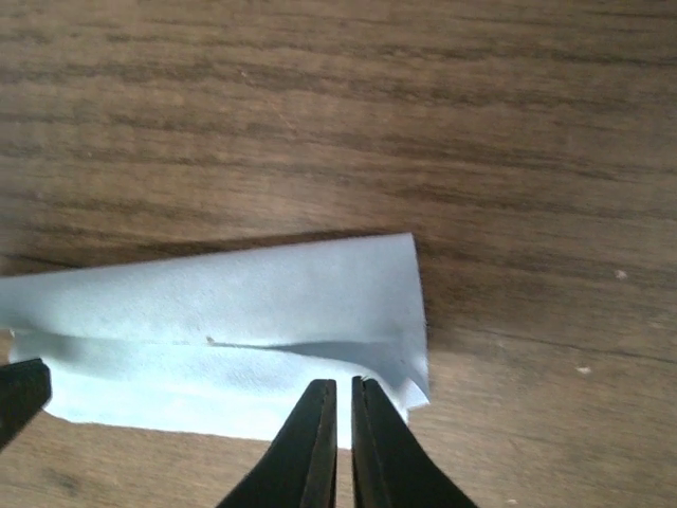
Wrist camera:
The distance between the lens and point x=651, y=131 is 93 mm.
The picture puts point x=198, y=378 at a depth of 123 mm.
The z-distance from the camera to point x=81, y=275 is 121 mm.
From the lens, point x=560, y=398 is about 114 mm away.
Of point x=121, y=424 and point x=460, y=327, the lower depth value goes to point x=460, y=327.
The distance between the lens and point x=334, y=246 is 112 mm.
